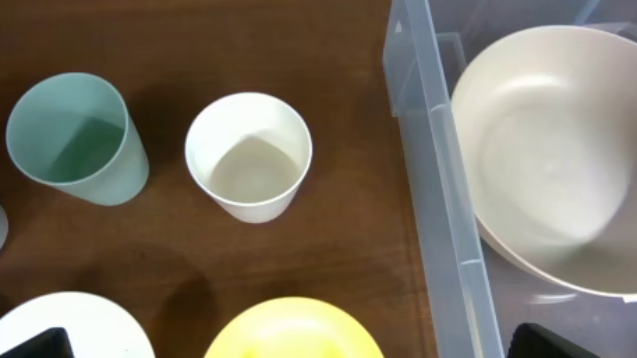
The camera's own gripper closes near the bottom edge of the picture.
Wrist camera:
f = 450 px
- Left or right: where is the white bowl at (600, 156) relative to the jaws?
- right
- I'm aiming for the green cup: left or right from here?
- left
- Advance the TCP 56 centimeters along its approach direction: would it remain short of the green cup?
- nope
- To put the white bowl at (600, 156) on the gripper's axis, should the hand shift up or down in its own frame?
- down
